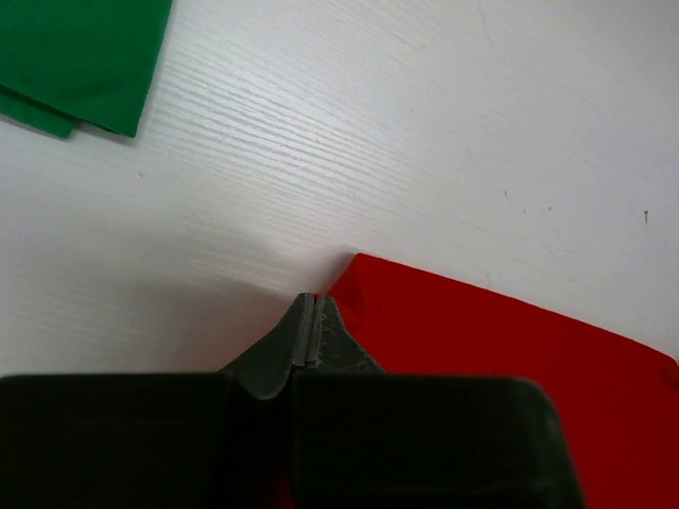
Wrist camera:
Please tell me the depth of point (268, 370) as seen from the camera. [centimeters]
About 8.1 centimeters.
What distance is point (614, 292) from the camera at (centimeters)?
About 29.6 centimeters.
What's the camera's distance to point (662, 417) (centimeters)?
About 33.5 centimeters.
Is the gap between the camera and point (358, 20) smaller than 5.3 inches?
No.
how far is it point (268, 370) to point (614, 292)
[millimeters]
About 305 millimeters.
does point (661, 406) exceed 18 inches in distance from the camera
No.
